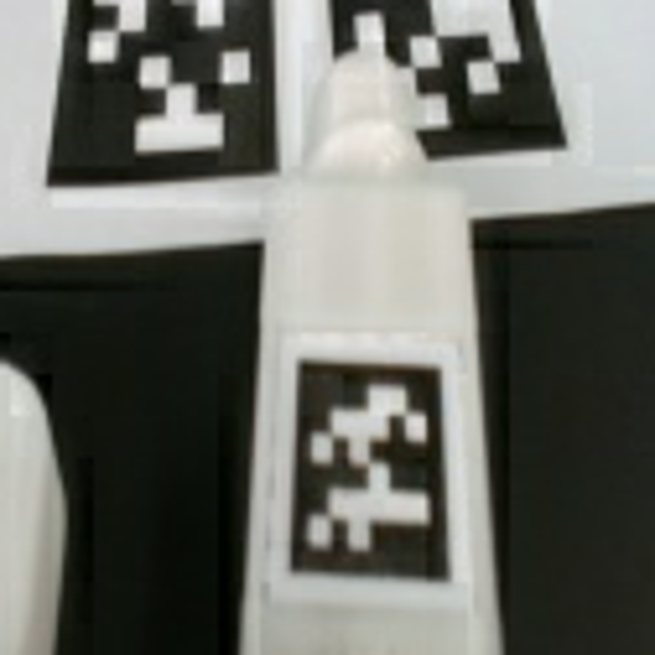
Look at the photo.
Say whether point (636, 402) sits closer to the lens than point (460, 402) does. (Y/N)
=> N
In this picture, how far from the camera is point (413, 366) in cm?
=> 11.3 centimeters
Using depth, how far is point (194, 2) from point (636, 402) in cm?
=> 11.0 centimeters
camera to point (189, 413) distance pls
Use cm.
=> 14.6 centimeters
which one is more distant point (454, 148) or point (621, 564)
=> point (454, 148)
